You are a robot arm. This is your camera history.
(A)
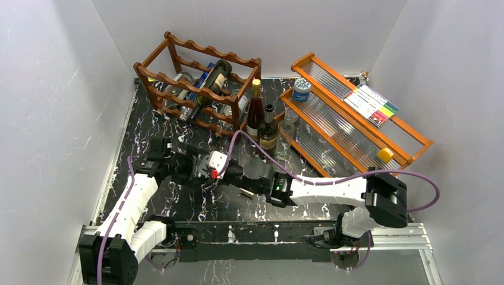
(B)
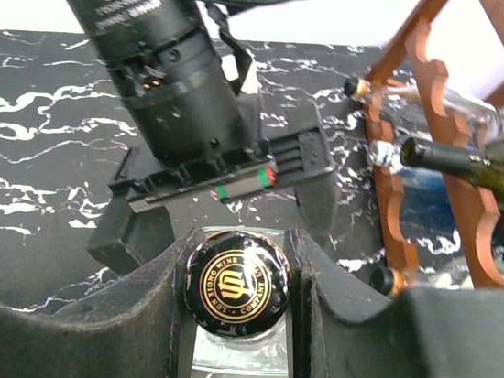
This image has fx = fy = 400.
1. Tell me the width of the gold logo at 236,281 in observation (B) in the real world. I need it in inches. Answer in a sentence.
In reality, the gold logo at 236,281 in observation (B) is 0.7 in wide.
